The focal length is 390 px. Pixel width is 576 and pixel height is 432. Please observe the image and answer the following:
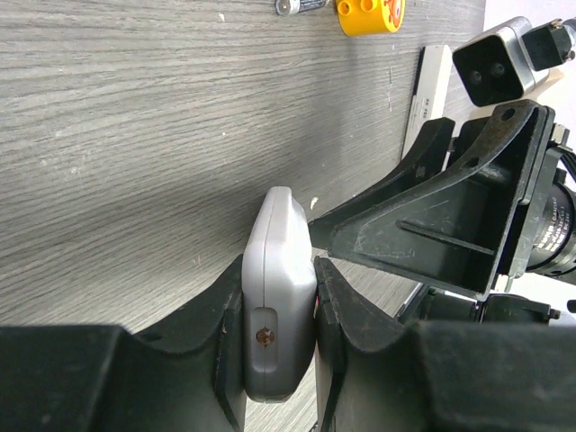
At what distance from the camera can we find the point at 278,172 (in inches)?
9.10

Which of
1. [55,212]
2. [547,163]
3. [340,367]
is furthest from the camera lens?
[547,163]

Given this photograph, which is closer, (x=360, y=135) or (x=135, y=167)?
(x=135, y=167)

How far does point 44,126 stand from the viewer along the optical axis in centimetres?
12.6

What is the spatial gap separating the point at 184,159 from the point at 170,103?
2.4cm

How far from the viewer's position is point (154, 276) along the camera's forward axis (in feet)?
0.557

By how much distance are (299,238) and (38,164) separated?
88 millimetres

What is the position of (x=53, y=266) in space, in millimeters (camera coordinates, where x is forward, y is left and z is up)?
(134, 82, -18)

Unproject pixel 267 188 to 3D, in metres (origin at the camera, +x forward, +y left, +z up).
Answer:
(0.225, 0.012, 0.016)

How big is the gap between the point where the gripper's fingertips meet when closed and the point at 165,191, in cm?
6.1

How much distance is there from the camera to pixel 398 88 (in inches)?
14.18

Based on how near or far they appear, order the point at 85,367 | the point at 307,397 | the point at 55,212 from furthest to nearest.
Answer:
the point at 307,397, the point at 55,212, the point at 85,367

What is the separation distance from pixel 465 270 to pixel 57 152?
7.37 inches

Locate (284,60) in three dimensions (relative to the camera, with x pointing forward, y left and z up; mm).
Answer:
(221, 2, 88)

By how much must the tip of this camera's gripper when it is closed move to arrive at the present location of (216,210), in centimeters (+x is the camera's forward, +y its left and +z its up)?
(4.5, 3.2, 2.2)

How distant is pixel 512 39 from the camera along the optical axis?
216 mm

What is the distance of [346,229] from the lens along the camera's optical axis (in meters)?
0.182

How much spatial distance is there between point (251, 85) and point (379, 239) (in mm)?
102

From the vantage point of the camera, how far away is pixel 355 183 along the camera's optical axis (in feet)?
1.042

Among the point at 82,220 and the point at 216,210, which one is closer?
the point at 82,220

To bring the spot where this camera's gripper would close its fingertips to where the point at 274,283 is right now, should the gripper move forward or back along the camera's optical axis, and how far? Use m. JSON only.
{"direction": "back", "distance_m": 0.047}

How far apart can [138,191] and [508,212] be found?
0.169 metres

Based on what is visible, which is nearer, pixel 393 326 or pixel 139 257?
pixel 393 326

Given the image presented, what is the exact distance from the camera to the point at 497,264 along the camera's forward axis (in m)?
0.186

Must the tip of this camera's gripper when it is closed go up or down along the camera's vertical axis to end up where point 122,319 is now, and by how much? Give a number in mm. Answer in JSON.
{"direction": "down", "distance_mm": 24}

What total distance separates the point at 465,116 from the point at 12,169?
2.010ft

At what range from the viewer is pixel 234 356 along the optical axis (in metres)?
0.094
